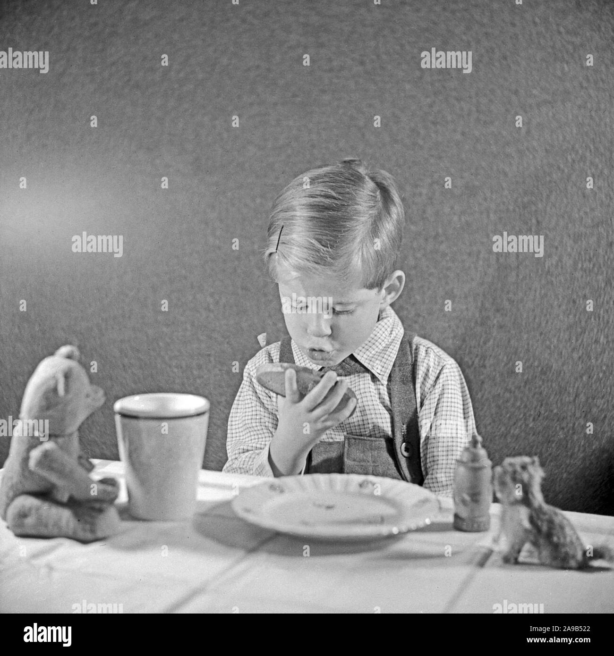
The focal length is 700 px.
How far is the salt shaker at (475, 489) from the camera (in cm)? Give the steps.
Opposite edges: (473, 434), (473, 532)
Physical size ≈ 9.7 cm
Apparent size = 532 - 434 = 98 px
Depth = focal length · physical size / apparent size = 700 · 9.7 / 98 = 69.3 cm
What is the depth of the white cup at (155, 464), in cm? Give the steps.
Opposite edges: (161, 392), (161, 521)
Physical size ≈ 13.0 cm
Apparent size = 521 - 392 = 129 px
Depth = focal length · physical size / apparent size = 700 · 13.0 / 129 = 70.5 cm
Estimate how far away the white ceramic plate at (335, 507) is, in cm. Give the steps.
Opposite edges: (231, 506), (440, 506)
Physical size ≈ 21.7 cm
Apparent size = 440 - 231 = 209 px
Depth = focal length · physical size / apparent size = 700 · 21.7 / 209 = 72.7 cm
